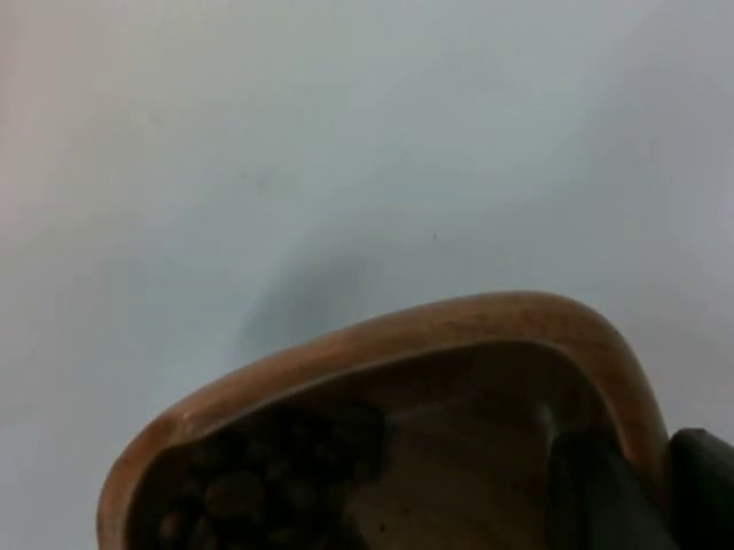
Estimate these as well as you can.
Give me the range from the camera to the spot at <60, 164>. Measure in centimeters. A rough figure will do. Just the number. 22
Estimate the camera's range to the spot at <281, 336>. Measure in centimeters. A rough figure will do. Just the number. 20
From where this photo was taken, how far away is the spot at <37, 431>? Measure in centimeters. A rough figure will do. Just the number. 21
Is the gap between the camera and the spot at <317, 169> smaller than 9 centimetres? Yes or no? No
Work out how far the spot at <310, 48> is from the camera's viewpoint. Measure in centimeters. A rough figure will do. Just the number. 22
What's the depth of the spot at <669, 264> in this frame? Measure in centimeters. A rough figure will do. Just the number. 20
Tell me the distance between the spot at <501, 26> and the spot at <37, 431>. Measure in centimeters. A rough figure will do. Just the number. 18
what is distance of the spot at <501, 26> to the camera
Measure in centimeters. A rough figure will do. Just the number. 21
